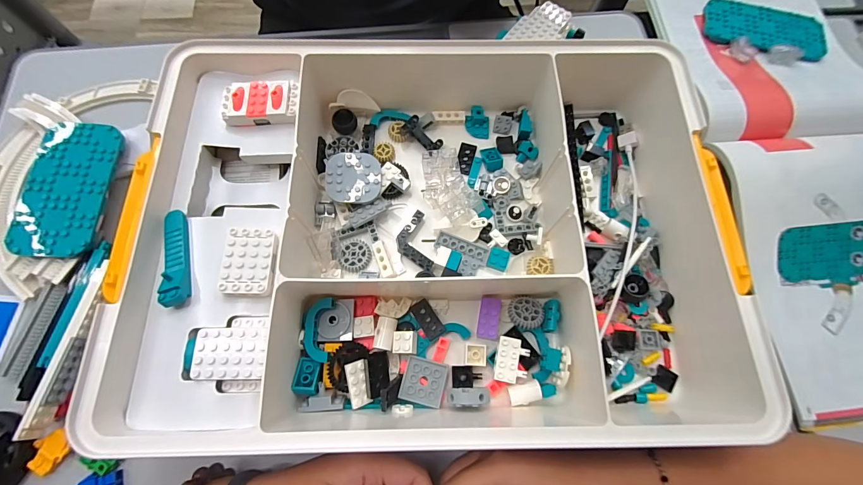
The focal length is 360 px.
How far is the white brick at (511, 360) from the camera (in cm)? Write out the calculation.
Edges: (511, 337), (511, 384)
Physical size ≈ 3.5 cm
Size in pixels = 384 − 337 = 47 px
Depth = focal length × physical size ÷ size in pixels = 360 × 3.5 ÷ 47 = 26.8 cm
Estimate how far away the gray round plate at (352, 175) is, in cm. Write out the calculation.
Edges: (324, 179), (382, 179)
Physical size ≈ 5.1 cm
Size in pixels = 382 − 324 = 58 px
Depth = focal length × physical size ÷ size in pixels = 360 × 5.1 ÷ 58 = 31.7 cm
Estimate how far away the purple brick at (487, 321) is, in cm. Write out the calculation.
Edges: (492, 296), (486, 339)
Physical size ≈ 3.5 cm
Size in pixels = √((492 − 486)² + (339 − 296)²) = 43 px
Depth = focal length × physical size ÷ size in pixels = 360 × 3.5 ÷ 43 = 29.3 cm
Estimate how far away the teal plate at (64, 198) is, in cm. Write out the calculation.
Edges: (86, 122), (43, 257)
Physical size ≈ 12.2 cm
Size in pixels = √((86 − 43)² + (257 − 122)²) = 142 px
Depth = focal length × physical size ÷ size in pixels = 360 × 12.2 ÷ 142 = 30.9 cm
